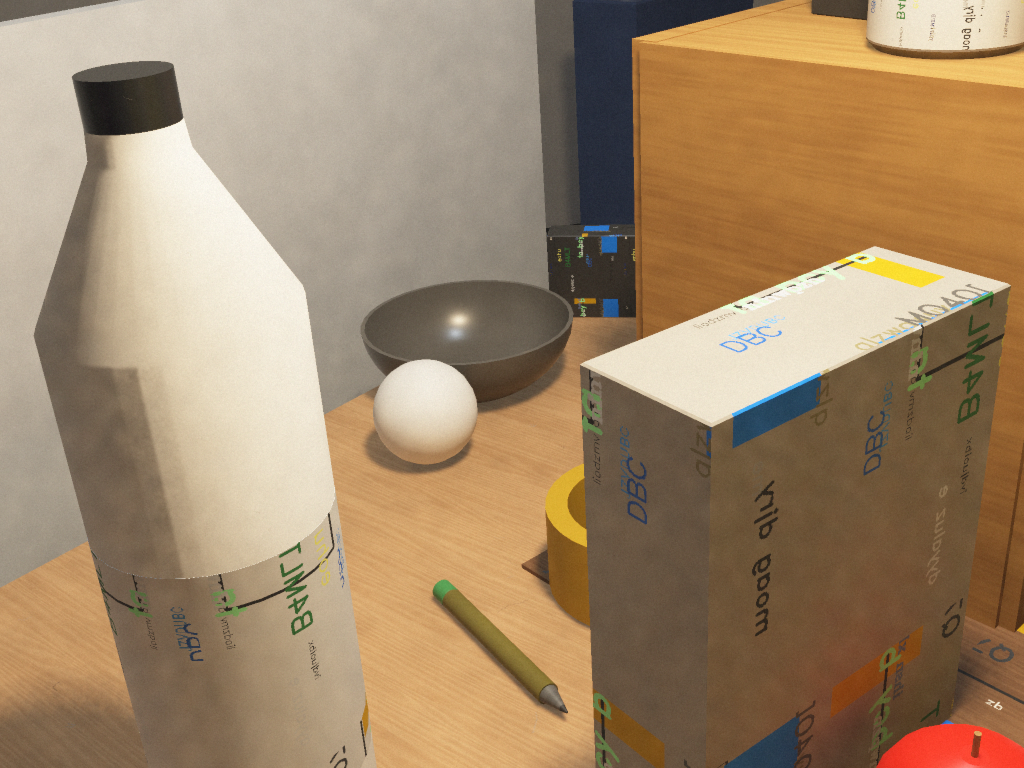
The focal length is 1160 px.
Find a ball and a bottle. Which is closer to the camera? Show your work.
Ball: at (425, 411), depth: about 71.0 cm
Bottle: at (199, 450), depth: about 36.4 cm
Depths: 36.4 < 71.0
Closer to the camera: bottle
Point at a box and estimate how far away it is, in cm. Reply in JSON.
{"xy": [789, 517], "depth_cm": 38.4}
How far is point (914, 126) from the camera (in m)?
0.507
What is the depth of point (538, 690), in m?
0.539
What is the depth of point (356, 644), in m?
0.451
